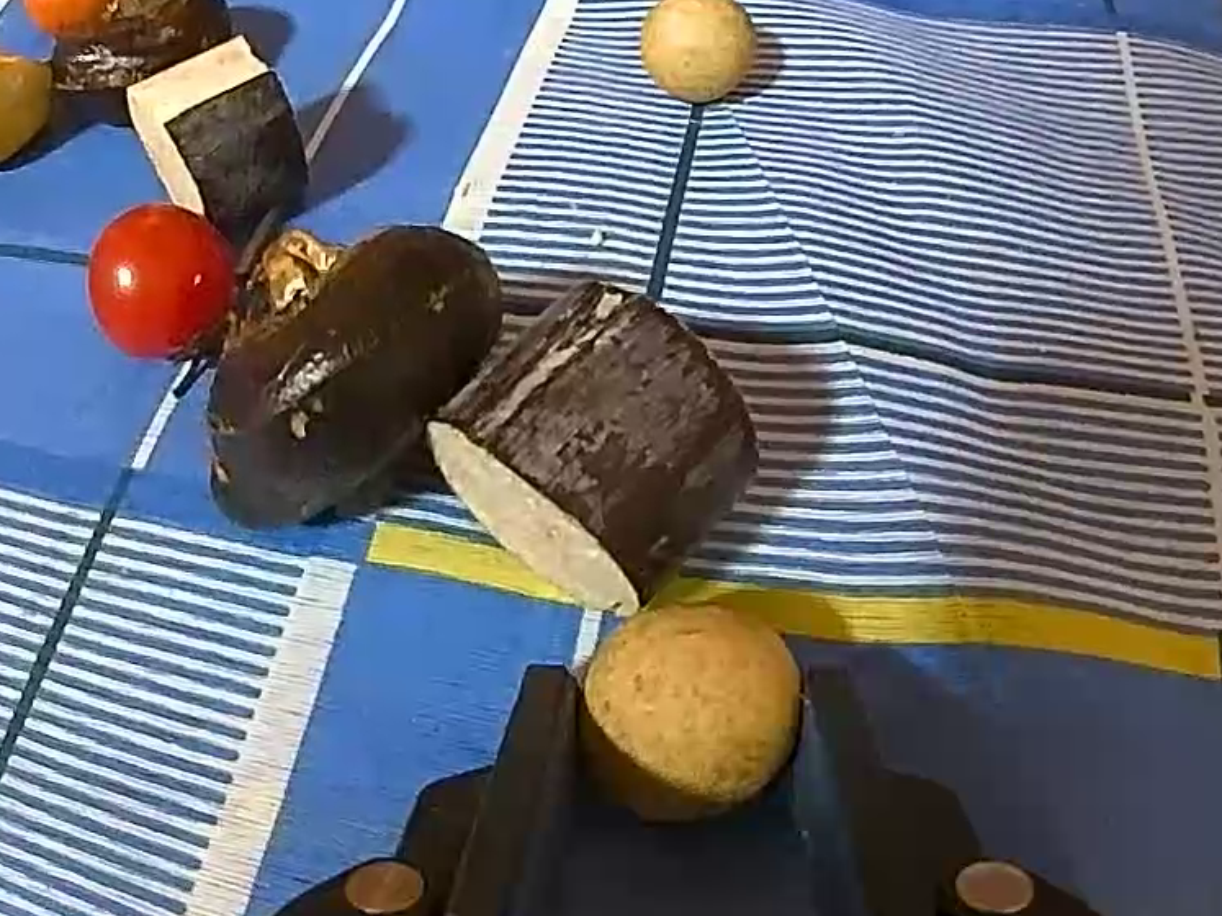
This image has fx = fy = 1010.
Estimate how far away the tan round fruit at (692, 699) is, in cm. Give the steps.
True span ≈ 2.5 cm
Edge pixels: (692, 604), (692, 821)
Span in pixels = 821 - 604 = 217 px
Distance from the camera = focal length × true span / span in pixels = 1010 × 2.5 / 217 = 11.6 cm
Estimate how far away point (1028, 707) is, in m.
0.125
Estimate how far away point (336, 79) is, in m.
0.202
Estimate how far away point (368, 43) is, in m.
0.210
